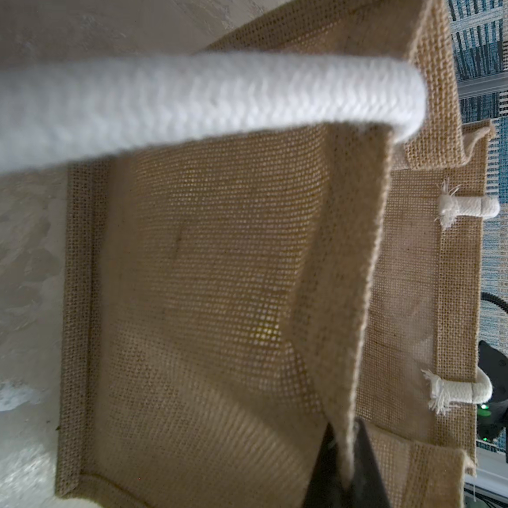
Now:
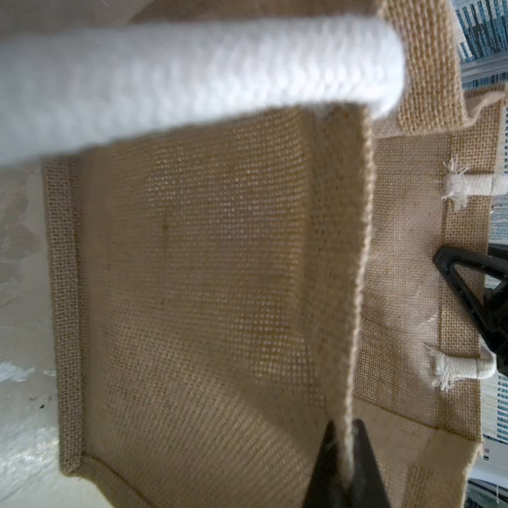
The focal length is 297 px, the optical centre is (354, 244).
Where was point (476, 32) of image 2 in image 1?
hidden
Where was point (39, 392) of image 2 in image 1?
[55, 413]
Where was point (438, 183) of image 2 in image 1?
[433, 204]
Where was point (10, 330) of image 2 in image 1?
[30, 352]
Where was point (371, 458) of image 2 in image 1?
on the gripper
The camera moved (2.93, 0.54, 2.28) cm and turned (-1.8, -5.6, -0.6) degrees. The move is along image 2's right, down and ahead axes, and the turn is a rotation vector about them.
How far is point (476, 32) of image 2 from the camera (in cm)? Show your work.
Same point in image 1: hidden, so can't triangulate
Depth by eye ≈ 69.0 cm
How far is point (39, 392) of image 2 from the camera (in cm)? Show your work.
Same point in image 1: (55, 413)
Lens distortion: small, but non-square pixels can throw off triangulation
Depth by eye ≈ 19.9 cm
